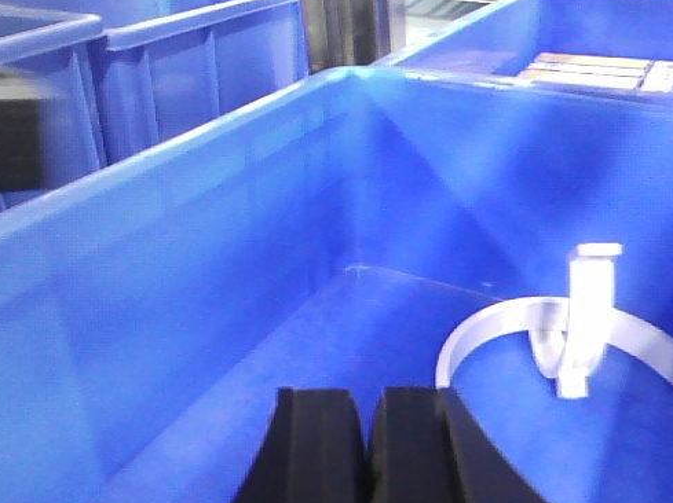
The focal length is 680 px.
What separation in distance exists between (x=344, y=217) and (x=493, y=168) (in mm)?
121

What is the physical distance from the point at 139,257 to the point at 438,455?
0.273 m

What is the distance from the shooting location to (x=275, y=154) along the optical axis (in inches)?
16.91

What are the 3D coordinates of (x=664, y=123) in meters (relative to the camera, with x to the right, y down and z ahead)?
(0.195, -0.077, 0.404)

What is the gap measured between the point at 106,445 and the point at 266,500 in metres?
0.302

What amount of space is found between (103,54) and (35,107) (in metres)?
0.457

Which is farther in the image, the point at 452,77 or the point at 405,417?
the point at 452,77

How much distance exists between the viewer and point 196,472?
372 millimetres

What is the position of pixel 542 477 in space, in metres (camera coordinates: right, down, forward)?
(0.111, 0.122, 0.366)

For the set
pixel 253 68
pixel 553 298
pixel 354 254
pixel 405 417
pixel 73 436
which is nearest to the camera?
pixel 405 417

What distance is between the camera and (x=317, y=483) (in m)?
0.090

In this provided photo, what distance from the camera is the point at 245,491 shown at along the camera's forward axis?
0.296 ft

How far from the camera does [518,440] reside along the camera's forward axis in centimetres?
38.6

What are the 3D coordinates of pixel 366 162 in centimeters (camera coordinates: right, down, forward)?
(2.2, -6.7, 51.3)

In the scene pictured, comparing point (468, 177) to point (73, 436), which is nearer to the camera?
point (73, 436)

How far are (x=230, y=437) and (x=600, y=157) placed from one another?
28.6 centimetres

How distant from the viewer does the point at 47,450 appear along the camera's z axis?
0.319 m

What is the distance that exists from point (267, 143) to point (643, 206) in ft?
0.789

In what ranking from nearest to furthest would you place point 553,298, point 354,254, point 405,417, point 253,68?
1. point 405,417
2. point 553,298
3. point 354,254
4. point 253,68

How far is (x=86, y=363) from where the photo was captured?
1.086 ft

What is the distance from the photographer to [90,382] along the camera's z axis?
33.7cm

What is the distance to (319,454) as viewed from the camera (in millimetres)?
96

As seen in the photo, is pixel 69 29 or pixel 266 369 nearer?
pixel 266 369
